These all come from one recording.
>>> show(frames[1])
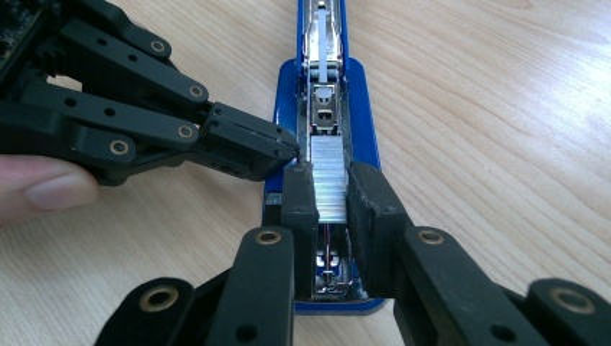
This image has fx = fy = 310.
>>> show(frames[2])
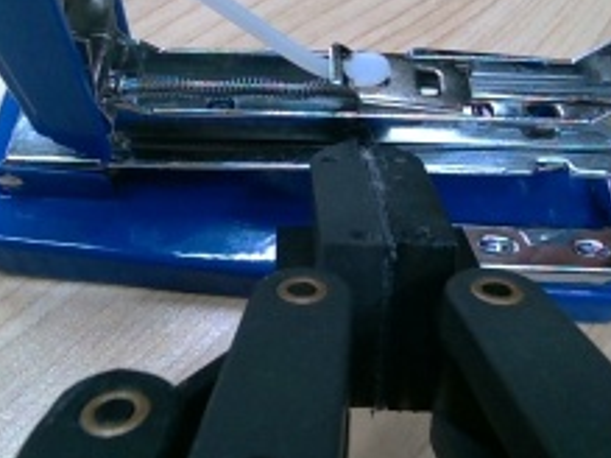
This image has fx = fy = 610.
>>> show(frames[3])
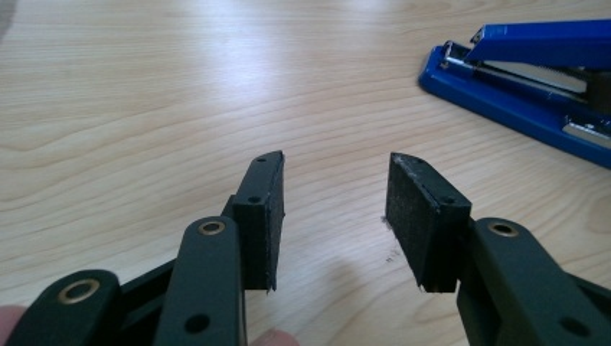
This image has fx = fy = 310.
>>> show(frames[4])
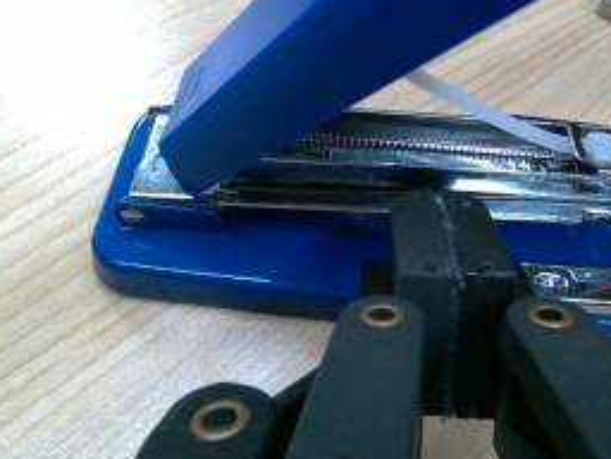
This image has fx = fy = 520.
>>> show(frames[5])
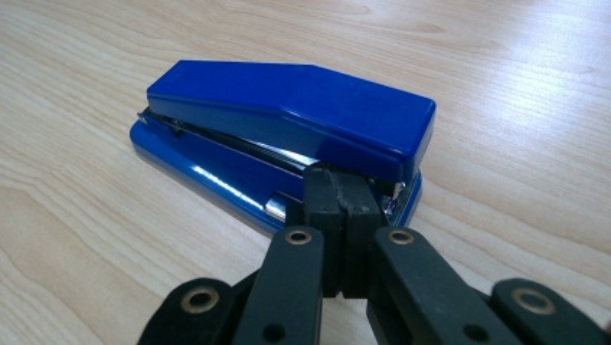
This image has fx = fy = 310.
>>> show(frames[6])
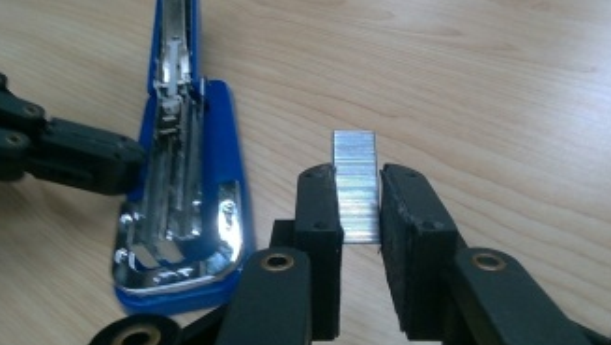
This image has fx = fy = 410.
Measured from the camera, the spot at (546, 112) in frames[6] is 21.6 cm away.
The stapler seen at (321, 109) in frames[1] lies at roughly 13.0 cm from the camera.
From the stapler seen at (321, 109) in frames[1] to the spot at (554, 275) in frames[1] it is 12.7 cm.
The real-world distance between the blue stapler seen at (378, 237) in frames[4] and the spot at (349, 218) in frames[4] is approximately 0.8 cm.
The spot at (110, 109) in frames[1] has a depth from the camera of 9.8 cm.
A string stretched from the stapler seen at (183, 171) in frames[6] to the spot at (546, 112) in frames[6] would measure 19.1 cm.
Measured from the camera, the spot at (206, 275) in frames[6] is 15.7 cm away.
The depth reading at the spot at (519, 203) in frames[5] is 13.1 cm.
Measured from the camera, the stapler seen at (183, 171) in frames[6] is 17.5 cm away.
